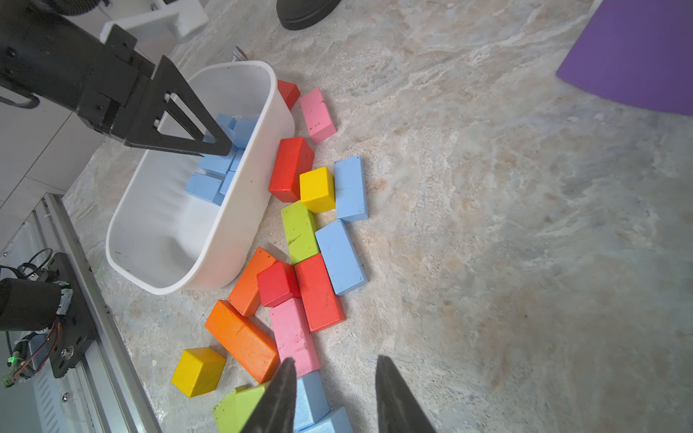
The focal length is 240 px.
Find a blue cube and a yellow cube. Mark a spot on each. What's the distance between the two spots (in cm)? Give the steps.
Blue cube: pixel (312, 394), depth: about 18.8 cm
Yellow cube: pixel (318, 189), depth: about 23.5 cm
Difference across the image: about 15.4 cm
Depth difference = 23.5 - 18.8 = 4.7 cm
Straight-line distance = sqrt(difference across the image^2 + depth difference^2) = sqrt(15.4^2 + 4.7^2) = 16.1 cm
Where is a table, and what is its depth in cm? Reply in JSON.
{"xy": [526, 262], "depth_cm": 18.2}
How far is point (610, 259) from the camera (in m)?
0.165
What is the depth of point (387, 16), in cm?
31.5
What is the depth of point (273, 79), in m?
0.252
